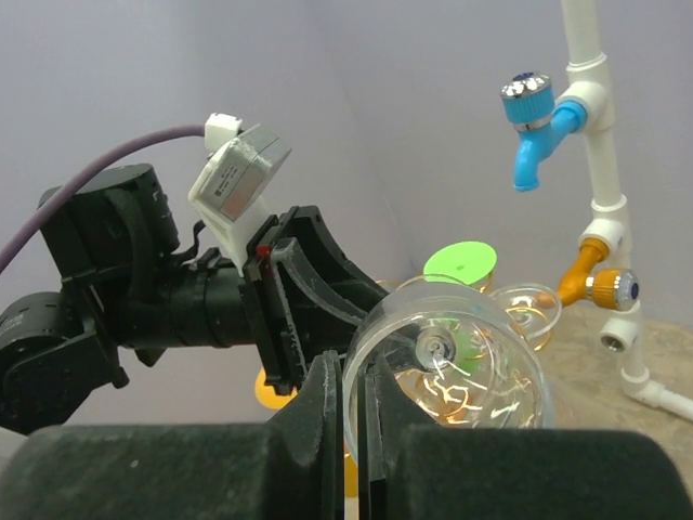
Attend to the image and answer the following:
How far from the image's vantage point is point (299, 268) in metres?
0.261

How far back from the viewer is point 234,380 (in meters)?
0.803

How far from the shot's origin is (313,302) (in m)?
0.269

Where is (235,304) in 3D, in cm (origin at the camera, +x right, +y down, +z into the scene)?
(-6.6, 2.7, 28.3)

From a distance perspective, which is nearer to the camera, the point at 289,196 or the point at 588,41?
the point at 588,41

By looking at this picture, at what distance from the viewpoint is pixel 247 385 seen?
821 millimetres

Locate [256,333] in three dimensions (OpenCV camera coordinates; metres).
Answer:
(-0.053, 0.043, 0.276)

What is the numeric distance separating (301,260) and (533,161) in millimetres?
218

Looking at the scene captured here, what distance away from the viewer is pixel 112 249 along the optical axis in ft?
0.904

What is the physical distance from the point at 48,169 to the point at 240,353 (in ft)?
1.298

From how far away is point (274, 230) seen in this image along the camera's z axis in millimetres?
278

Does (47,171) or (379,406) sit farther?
(47,171)

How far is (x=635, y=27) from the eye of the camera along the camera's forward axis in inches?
20.46

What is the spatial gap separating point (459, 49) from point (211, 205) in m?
0.568

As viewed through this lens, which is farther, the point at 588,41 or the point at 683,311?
the point at 683,311

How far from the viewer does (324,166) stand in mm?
869

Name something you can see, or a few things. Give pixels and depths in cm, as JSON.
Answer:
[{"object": "white pipe", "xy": [603, 173], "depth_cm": 46.0}]

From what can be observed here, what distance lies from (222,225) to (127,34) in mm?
519
